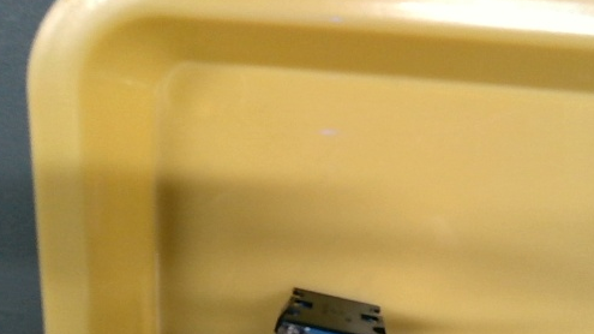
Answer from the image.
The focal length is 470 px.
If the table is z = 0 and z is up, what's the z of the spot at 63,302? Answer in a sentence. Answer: Its height is 3.5 centimeters.
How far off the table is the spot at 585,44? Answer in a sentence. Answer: It's 2.9 centimeters up.
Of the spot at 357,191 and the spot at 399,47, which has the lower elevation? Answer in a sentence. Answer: The spot at 357,191 is lower.
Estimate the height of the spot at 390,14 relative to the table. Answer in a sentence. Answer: Its height is 3.1 centimeters.
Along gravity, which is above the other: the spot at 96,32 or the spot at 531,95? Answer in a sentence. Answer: It's the spot at 96,32.
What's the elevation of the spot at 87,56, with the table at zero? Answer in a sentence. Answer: It's 3.5 centimeters up.
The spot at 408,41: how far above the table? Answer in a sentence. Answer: Its height is 2.5 centimeters.
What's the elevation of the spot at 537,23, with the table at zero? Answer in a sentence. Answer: It's 3.1 centimeters up.
